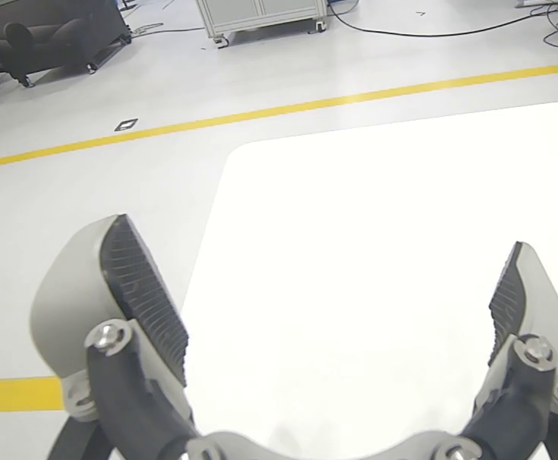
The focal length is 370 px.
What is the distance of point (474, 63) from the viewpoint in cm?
192.0

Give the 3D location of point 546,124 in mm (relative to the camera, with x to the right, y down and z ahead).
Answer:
(297, -120, 360)

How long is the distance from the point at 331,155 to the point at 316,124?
1.561 metres

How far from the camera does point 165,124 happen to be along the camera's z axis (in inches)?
91.41

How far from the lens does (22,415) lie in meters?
1.185

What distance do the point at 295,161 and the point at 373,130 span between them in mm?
102

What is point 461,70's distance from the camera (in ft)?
6.225

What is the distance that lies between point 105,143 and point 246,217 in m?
2.288

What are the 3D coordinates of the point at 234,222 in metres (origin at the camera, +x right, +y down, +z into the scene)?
(-0.043, -0.007, 0.373)

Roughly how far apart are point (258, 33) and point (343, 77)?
137.6 cm

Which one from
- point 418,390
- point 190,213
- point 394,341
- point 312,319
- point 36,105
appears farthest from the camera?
point 36,105

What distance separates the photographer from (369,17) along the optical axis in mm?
2860

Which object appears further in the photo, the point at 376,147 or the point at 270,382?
the point at 376,147

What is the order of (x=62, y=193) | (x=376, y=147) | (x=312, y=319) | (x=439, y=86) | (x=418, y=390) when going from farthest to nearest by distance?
(x=62, y=193) → (x=439, y=86) → (x=376, y=147) → (x=312, y=319) → (x=418, y=390)

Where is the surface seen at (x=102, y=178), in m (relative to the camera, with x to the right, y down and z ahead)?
(-0.917, -0.269, 2.048)

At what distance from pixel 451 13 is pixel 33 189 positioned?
3.003 metres

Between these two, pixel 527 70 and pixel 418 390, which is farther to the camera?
pixel 527 70

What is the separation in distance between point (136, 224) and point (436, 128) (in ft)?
4.968

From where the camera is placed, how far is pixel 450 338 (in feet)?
0.773

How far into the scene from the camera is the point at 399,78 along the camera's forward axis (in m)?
2.016

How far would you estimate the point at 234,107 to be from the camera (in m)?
2.263

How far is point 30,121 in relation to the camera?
117.36 inches

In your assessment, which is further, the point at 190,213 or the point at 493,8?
the point at 493,8
